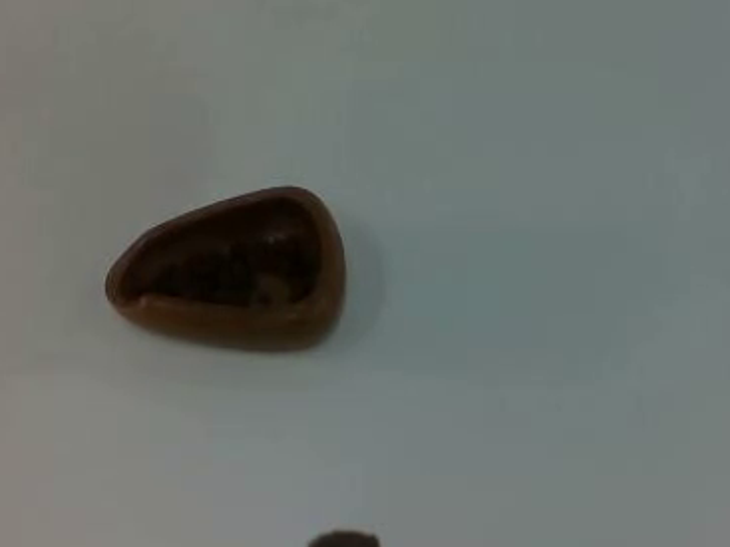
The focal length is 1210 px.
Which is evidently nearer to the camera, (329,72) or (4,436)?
(4,436)

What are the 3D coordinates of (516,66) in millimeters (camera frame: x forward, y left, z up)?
(592, -74, 102)

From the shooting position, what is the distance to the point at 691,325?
0.482 m

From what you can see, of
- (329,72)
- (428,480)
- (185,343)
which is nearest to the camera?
(428,480)

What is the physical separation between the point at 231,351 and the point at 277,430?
43mm

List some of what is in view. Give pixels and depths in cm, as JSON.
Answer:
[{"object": "cup", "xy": [231, 267], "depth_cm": 50.9}]

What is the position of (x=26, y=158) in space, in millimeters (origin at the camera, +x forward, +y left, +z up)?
(568, 154, 53)

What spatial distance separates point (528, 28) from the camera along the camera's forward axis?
0.610 metres

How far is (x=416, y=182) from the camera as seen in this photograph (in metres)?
0.543

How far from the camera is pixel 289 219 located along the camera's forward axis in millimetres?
505

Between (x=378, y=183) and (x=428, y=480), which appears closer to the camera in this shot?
(x=428, y=480)

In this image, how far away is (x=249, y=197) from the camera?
51.0cm

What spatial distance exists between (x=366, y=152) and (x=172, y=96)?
0.103 meters

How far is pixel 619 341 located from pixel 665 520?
8.1 centimetres

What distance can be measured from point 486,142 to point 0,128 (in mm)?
227

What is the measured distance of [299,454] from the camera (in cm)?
45.4

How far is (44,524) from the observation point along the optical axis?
0.442 meters

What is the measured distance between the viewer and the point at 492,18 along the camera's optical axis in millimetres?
617
